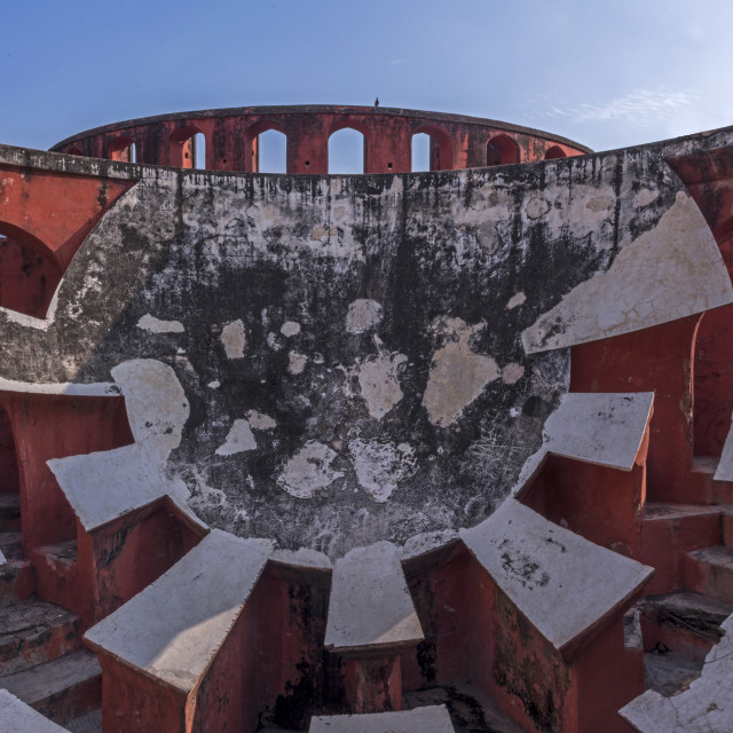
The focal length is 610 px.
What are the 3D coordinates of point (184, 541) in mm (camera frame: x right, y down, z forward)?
(-1088, 1047, 3684)

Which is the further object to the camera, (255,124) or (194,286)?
(255,124)

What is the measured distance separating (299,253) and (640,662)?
9.79 feet

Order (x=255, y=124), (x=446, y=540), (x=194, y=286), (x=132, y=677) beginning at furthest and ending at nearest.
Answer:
(x=255, y=124)
(x=194, y=286)
(x=446, y=540)
(x=132, y=677)

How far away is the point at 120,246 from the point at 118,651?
2373 mm

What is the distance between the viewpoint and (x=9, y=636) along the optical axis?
3.54 m

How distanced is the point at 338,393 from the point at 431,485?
2.62 feet

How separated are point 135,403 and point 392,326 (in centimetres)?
162

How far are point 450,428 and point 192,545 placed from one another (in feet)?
5.47

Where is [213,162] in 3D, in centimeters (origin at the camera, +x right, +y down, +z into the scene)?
(-203, -271, 815)

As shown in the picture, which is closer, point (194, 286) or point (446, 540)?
point (446, 540)

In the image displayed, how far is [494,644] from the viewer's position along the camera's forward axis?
11.0ft

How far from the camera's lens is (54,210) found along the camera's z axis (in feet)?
12.6

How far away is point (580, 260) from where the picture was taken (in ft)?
11.9

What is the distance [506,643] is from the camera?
3.24 meters

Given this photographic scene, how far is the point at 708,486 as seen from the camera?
4059 millimetres

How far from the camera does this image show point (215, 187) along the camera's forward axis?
4117 millimetres

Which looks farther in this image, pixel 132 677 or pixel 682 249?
pixel 682 249

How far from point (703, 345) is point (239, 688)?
415 centimetres

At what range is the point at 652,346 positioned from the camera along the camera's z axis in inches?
160

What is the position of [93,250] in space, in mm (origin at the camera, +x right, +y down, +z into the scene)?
(-1708, -727, 3844)

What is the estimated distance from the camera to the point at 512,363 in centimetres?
363

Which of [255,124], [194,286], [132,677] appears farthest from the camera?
[255,124]
